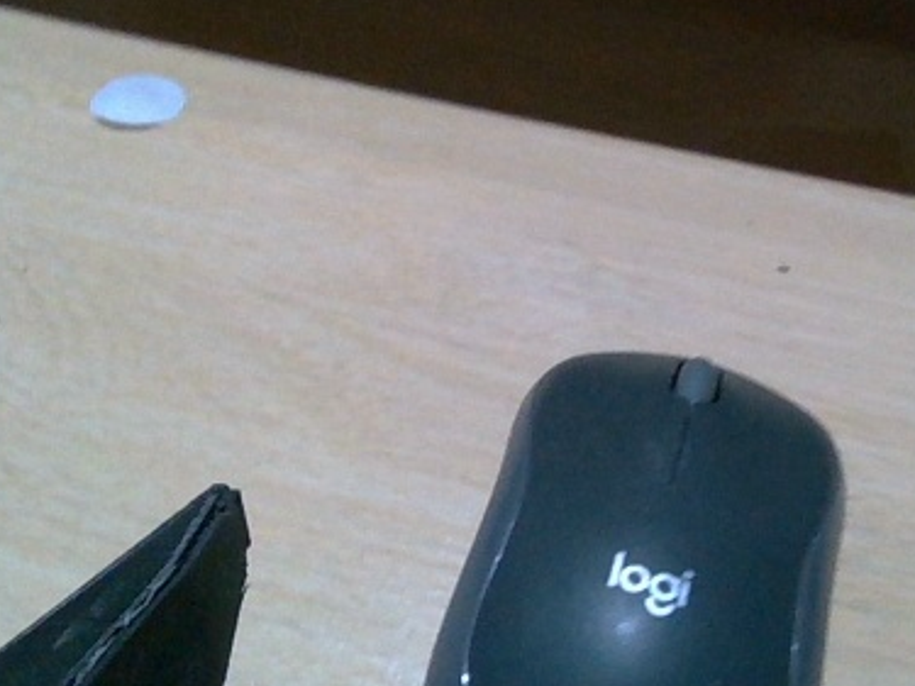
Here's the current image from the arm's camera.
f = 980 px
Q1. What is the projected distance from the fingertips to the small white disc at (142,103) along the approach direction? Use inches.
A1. 7 inches.

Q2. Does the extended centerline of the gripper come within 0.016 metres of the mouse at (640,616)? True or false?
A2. False.

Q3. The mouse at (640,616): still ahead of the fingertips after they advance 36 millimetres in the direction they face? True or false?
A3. False.

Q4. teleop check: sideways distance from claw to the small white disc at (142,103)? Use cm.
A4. Left: 12 centimetres.

